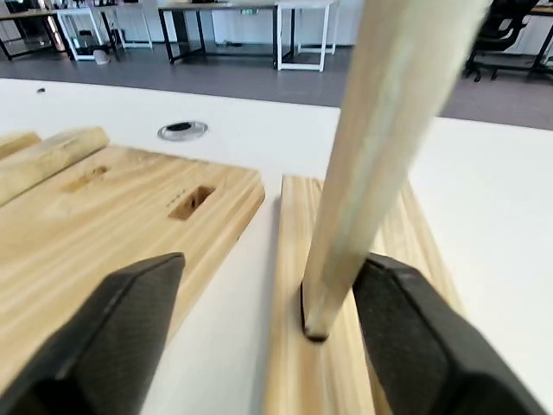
The distance of the surface at (x=217, y=392) from the surface at (x=295, y=381) is about 3.6 cm.
The surface at (x=127, y=165) is at a depth of 19.9 cm.
The estimated depth of the surface at (x=256, y=233) from the camera is 17.2 cm.
As the crow flies, the surface at (x=414, y=79) to the surface at (x=98, y=149) is 25.0 cm.
